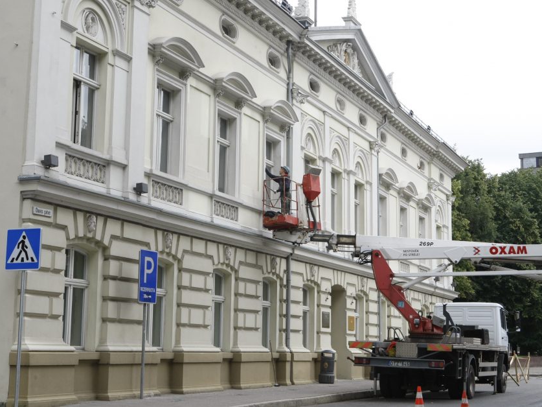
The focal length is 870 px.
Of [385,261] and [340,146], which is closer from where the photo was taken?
[385,261]

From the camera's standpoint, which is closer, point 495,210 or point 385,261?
point 385,261

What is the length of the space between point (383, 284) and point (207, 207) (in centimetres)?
504

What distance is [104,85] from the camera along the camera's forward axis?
58.3 ft

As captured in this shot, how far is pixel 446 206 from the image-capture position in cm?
4666

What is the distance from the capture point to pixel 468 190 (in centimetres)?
5738

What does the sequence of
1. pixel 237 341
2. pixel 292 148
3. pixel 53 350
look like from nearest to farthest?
pixel 53 350
pixel 237 341
pixel 292 148

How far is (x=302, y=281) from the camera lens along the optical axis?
1055 inches

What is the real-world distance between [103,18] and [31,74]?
2734 millimetres

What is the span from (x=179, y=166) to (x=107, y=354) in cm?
513

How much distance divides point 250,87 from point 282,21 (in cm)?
279

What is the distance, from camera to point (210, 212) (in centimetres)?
2148

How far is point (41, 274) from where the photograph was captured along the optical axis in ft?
50.5

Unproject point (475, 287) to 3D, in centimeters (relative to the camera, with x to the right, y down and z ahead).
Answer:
(1255, 514, 5310)

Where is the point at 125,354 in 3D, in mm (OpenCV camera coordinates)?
(-2941, 3066, 17546)

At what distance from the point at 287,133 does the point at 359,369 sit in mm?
9787

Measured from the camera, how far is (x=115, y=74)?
1800 cm

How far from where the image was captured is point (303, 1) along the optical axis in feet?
93.3

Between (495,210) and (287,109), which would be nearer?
(287,109)

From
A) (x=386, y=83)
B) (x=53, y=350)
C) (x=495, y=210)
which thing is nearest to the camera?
(x=53, y=350)

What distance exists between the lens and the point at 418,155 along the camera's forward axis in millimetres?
41003

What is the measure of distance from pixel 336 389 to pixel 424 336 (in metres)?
3.31

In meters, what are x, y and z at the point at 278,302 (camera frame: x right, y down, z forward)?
(0.21, 2.89, 25.13)
